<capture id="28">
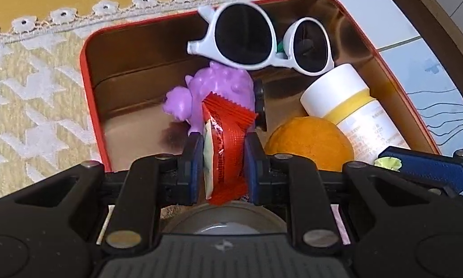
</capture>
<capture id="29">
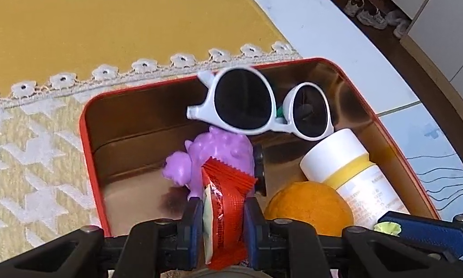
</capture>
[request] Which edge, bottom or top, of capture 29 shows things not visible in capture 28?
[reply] top
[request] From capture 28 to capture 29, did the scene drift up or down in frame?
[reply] down
